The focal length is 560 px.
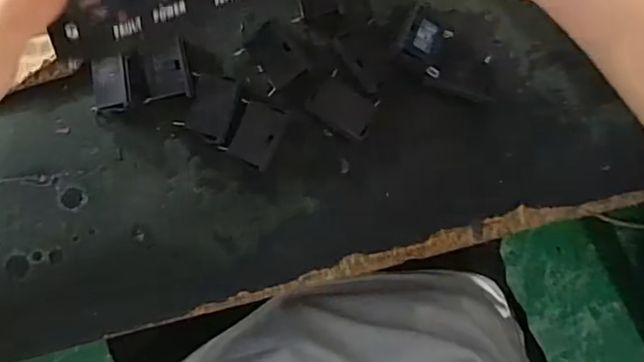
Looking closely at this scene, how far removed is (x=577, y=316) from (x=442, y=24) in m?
0.946

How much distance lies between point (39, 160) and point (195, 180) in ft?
0.275

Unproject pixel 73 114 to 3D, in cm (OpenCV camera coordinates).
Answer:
(-13.5, -3.6, 28.9)

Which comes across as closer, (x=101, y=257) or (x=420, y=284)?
(x=101, y=257)

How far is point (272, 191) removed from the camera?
1.009 feet

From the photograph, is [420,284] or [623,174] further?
[420,284]

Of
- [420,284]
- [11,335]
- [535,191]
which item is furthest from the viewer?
[420,284]

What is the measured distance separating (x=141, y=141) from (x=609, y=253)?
1.033 meters

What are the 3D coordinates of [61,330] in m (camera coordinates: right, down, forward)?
(-0.135, 0.077, 0.284)

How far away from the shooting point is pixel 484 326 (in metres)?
0.450

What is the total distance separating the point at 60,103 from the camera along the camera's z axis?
0.289 metres

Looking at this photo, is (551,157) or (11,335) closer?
(11,335)

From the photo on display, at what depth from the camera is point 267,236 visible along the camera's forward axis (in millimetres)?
307

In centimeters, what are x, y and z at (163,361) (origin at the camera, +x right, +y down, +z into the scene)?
(-13.8, 15.4, 48.6)

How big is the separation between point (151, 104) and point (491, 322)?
1.014ft

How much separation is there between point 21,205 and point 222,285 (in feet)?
0.375

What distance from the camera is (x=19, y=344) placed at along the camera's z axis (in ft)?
0.915

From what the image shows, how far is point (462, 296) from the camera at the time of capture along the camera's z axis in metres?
0.470

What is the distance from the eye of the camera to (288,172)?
0.308 m

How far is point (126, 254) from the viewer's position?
0.293 m

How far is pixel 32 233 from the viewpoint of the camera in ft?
0.929

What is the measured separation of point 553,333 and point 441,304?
739mm

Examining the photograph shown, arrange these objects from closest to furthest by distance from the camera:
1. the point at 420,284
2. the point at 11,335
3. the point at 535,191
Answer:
the point at 11,335
the point at 535,191
the point at 420,284
